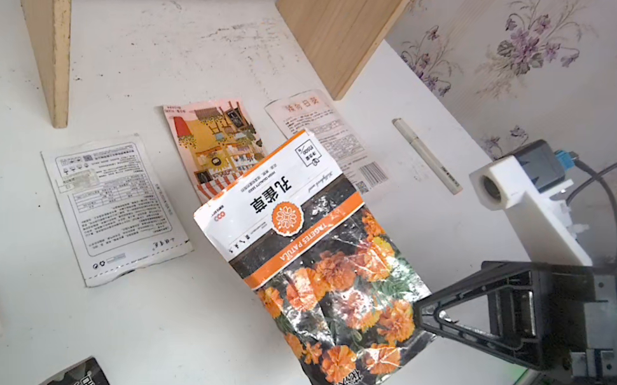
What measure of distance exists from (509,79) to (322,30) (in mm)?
338

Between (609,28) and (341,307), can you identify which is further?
(609,28)

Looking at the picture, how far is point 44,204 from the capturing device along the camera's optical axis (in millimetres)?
360

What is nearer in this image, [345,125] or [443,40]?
[345,125]

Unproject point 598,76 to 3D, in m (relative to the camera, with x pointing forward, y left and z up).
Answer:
(0.715, -0.400, 0.154)

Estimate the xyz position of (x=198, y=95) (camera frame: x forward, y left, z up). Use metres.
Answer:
(0.525, 0.142, 0.114)

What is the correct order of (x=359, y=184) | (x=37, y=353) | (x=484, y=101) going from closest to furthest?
(x=37, y=353)
(x=359, y=184)
(x=484, y=101)

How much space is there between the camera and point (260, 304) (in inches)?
16.32

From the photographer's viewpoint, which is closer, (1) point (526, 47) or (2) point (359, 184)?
(2) point (359, 184)

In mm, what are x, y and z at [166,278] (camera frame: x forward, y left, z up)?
(381, 134, -76)

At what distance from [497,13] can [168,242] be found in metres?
0.648

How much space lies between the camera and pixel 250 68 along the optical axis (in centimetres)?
59.8

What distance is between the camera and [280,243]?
1.004 feet

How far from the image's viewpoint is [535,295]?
32.3 cm

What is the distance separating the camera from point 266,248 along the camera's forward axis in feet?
0.993

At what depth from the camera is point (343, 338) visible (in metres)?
0.305

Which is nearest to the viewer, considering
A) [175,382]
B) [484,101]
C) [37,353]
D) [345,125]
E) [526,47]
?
[37,353]

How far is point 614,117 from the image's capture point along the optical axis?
71.5 cm

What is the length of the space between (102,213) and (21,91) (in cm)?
16.5

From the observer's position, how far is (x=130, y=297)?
35.5 centimetres

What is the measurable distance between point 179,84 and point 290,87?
0.164 metres

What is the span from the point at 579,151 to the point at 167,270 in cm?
65.8

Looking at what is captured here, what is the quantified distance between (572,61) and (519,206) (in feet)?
1.575
